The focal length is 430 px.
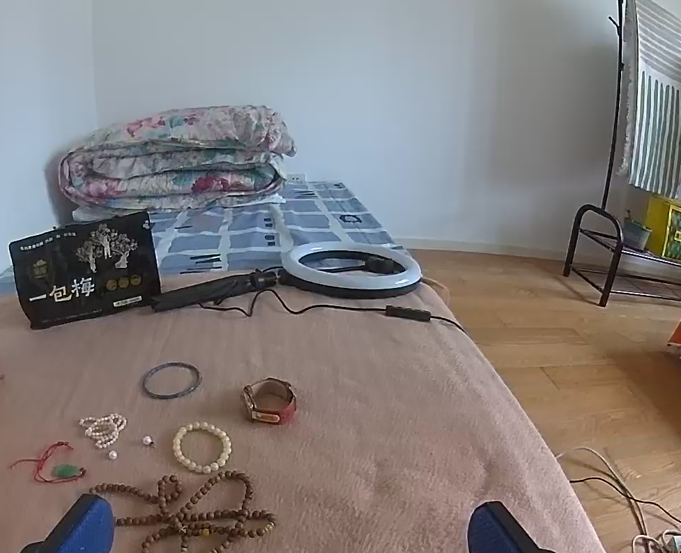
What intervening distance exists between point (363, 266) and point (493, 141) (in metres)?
1.374

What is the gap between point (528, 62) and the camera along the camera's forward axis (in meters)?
1.708

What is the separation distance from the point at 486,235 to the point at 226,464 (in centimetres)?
189.9

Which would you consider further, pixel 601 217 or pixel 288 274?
pixel 601 217

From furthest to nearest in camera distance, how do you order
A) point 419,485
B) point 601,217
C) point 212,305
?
point 601,217
point 212,305
point 419,485

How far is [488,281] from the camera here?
172.6cm

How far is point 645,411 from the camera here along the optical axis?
0.980 m

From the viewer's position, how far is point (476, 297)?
156.7 centimetres

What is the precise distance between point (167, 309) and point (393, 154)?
141.1 cm

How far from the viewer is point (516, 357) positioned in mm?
1197

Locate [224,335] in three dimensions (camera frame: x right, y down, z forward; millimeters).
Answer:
(-156, 78, 562)

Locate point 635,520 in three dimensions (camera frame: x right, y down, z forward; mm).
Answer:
(643, 448, 631)

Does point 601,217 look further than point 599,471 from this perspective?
Yes

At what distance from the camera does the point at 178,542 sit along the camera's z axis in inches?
10.45

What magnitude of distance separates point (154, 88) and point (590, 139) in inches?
80.02

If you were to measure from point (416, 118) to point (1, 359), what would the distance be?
1.723 metres

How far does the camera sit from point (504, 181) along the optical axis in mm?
1922

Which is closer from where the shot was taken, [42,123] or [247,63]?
[42,123]

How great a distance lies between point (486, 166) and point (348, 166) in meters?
0.646

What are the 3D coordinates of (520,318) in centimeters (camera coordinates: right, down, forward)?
(64.5, 12.2, 144.0)

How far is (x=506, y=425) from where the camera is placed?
42.9 centimetres

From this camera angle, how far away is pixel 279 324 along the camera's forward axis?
598 mm

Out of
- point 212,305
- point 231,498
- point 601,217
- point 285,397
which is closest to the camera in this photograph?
point 231,498
